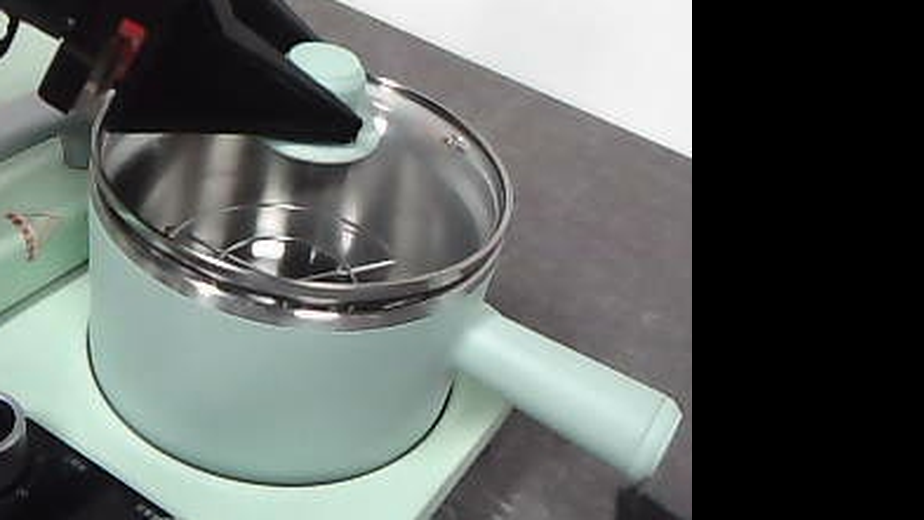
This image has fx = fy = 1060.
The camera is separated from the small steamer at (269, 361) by 352 millimetres.
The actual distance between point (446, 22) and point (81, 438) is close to 533 millimetres.
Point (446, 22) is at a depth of 830 millimetres.
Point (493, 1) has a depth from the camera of 802 millimetres.
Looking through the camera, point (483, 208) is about 398 millimetres away.
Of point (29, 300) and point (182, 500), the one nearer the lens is point (182, 500).
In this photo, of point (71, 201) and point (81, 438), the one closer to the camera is point (81, 438).
